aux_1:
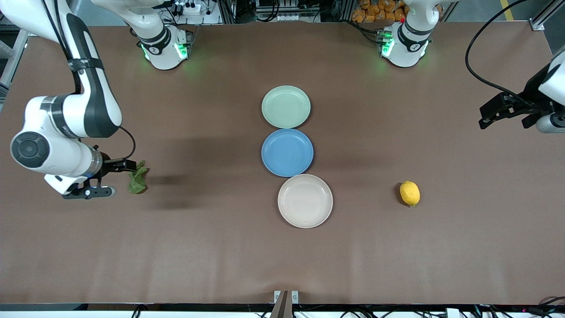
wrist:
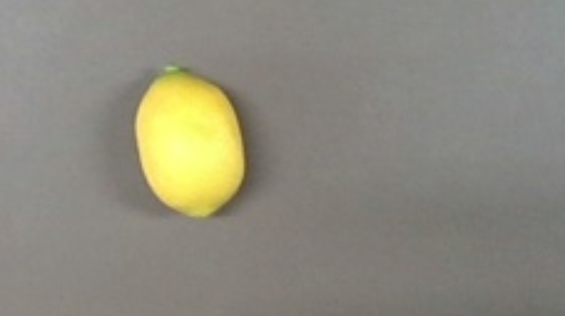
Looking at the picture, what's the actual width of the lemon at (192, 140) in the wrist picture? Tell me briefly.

6.2 centimetres wide.

